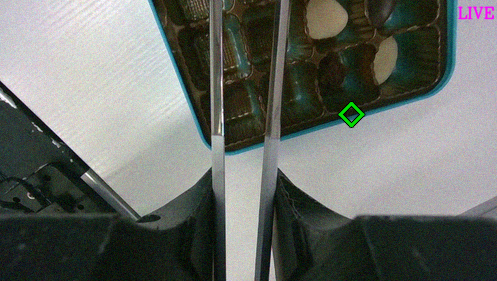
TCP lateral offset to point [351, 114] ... Right 0.08 metres.
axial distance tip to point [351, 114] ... 0.05 metres.
